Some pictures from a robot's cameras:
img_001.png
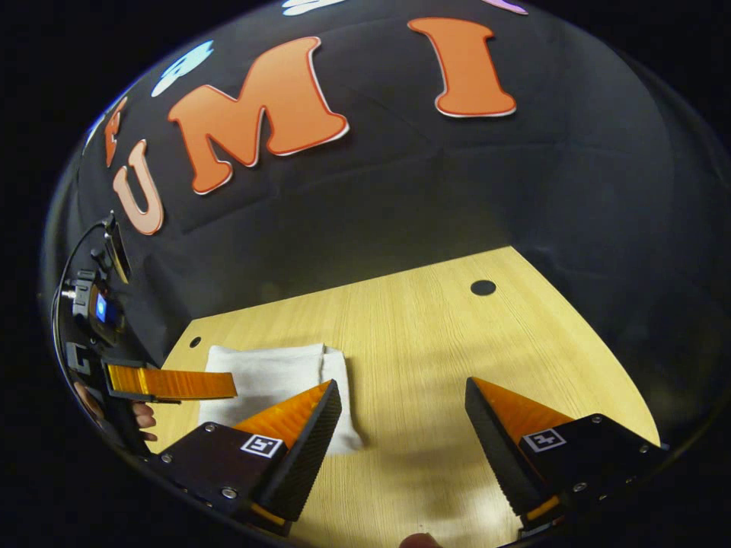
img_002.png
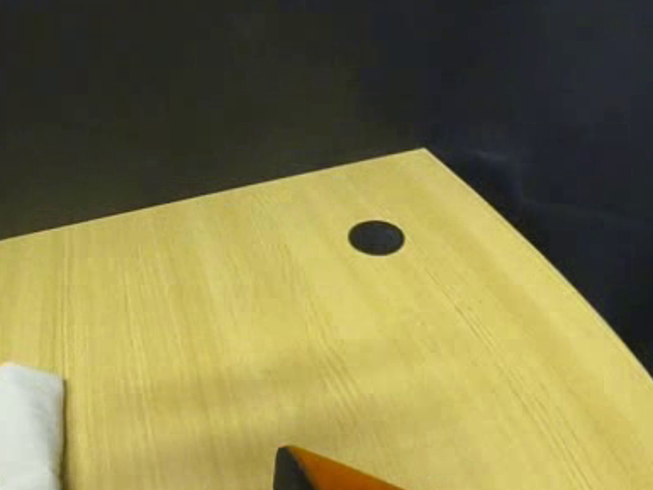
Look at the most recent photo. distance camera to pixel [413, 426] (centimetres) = 36
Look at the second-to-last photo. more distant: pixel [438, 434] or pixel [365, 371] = pixel [365, 371]
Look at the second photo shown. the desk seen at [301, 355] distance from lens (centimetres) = 42
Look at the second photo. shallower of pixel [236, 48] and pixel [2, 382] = pixel [2, 382]
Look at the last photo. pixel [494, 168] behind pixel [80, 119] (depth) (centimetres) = 20
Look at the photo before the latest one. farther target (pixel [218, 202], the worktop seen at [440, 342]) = pixel [218, 202]
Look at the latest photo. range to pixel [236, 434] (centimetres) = 36
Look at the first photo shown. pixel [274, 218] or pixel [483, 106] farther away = pixel [274, 218]
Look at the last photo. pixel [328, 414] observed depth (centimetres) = 37
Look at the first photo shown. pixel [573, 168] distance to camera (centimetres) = 33
